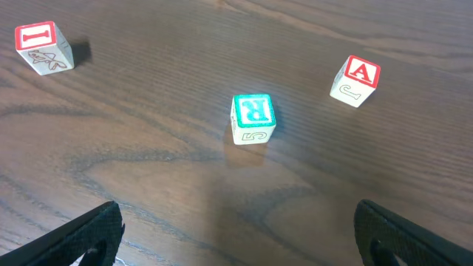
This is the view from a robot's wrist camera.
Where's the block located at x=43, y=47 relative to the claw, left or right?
left
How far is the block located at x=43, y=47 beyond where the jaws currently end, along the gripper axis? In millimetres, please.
133 millimetres
